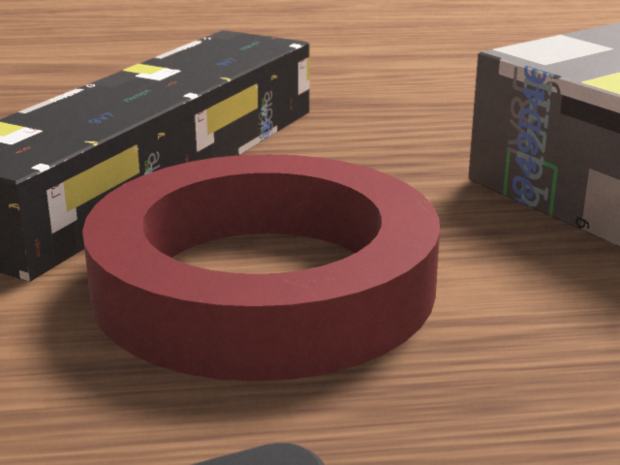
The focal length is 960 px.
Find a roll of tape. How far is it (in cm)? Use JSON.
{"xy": [265, 307], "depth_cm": 25.8}
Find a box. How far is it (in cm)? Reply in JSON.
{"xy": [138, 135], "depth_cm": 35.4}
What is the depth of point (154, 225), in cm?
32.0
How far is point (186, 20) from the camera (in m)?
0.650
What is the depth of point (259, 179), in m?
0.343
